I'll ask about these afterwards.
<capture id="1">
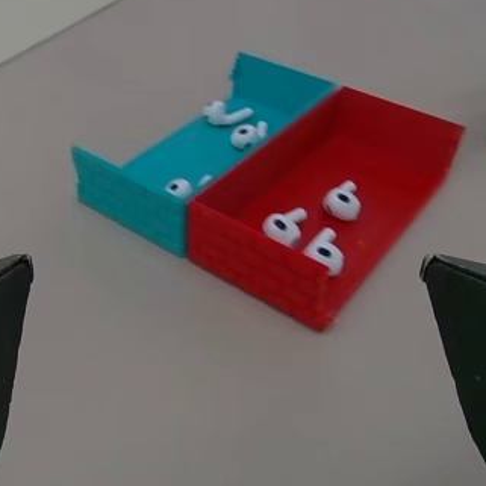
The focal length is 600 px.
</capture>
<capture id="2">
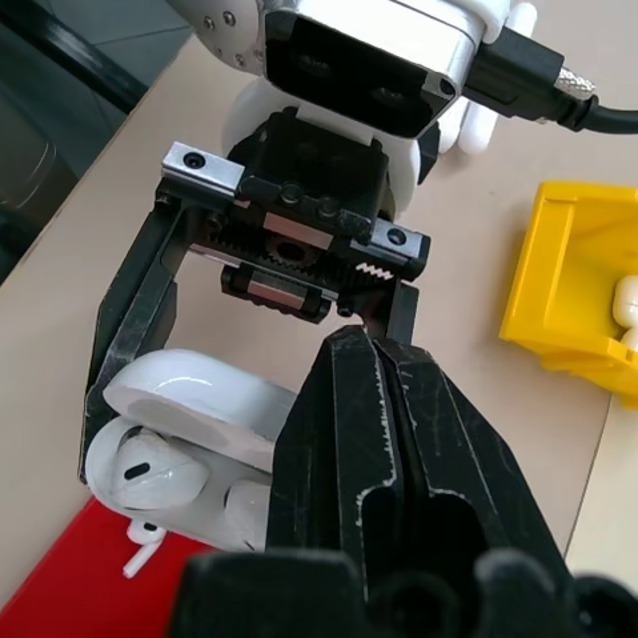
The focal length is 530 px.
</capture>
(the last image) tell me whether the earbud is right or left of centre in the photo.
left
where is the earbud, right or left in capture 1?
right
